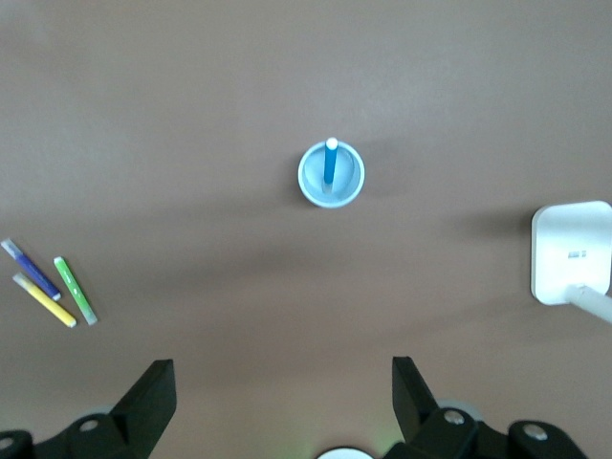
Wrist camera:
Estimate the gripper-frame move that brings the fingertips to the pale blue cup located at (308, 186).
right 0.6 inches, up 3.1 inches and forward 15.5 inches
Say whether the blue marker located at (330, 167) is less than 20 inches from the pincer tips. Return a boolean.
true
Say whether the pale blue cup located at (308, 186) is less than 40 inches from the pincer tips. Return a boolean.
true
